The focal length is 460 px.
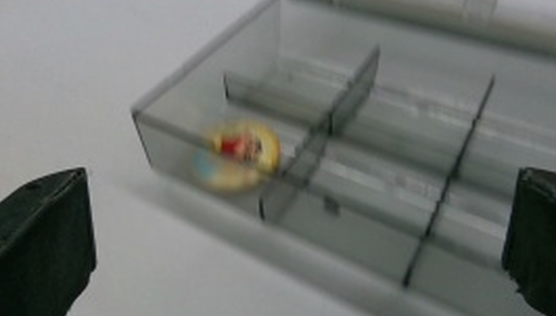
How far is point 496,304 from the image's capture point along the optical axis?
150 millimetres

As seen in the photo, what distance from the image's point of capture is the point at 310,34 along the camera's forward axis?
262 mm

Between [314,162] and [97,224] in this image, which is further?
[314,162]

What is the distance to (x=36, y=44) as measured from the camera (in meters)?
0.310

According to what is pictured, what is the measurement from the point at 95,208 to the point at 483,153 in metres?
0.185

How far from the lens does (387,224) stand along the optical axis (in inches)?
5.81

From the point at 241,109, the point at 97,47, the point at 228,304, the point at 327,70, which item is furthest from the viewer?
the point at 97,47

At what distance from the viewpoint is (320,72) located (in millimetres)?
271

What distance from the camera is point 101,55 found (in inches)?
11.69

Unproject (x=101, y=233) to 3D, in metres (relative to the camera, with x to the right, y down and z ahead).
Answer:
(-0.077, 0.033, 0.195)

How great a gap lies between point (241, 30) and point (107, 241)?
0.396 feet

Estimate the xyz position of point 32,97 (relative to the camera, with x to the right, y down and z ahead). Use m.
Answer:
(-0.148, -0.036, 0.266)

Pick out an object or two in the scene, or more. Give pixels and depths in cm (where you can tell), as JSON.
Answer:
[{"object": "box", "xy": [444, 145], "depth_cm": 22.5}, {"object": "disc", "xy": [239, 155]}]

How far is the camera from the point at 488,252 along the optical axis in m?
0.183

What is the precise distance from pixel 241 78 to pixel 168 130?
0.079 m

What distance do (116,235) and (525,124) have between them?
0.671ft

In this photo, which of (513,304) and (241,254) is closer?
(513,304)

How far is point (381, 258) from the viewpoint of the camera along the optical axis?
0.533 ft
